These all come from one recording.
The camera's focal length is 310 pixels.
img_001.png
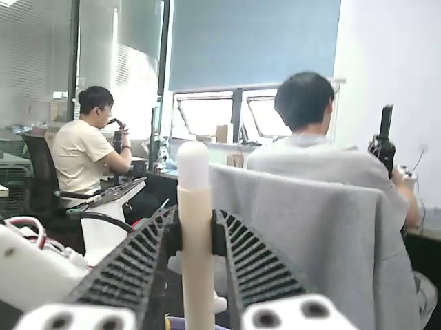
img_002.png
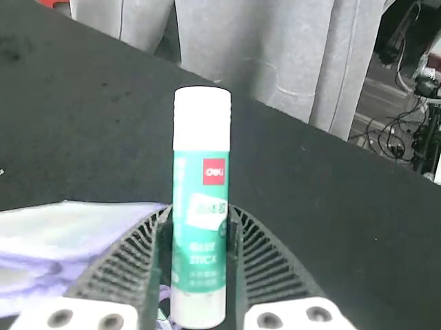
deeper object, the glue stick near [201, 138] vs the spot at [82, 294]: the glue stick near [201, 138]
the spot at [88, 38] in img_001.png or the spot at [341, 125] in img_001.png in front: the spot at [341, 125] in img_001.png
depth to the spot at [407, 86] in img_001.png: 2.0 metres
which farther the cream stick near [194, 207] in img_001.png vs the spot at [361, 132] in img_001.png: the spot at [361, 132] in img_001.png
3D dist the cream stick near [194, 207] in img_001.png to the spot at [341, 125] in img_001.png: 2.4 metres
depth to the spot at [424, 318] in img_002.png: 0.3 metres
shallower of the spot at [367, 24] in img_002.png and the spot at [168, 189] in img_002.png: the spot at [168, 189] in img_002.png
